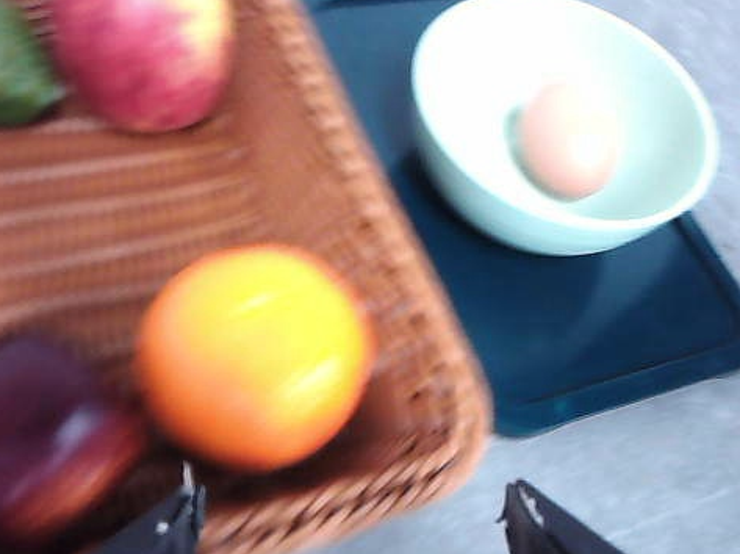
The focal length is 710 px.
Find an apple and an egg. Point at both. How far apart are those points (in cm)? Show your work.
Apple: pixel (141, 25), depth ≈ 26.8 cm
Egg: pixel (568, 127), depth ≈ 34.8 cm
Gap across the image ≈ 18.4 cm
Depth gap = 34.8 - 26.8 = 8.0 cm
Total distance = √(gap across the image² + depth gap²) = √(18.4² + 8.0²) = 20.1 cm
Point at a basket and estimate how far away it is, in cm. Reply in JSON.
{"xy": [50, 226], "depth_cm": 29.3}
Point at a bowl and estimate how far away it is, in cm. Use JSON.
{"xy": [492, 49], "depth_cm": 36.2}
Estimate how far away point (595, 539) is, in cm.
10.5
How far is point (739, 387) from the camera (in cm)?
34.3
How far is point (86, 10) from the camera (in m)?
0.266
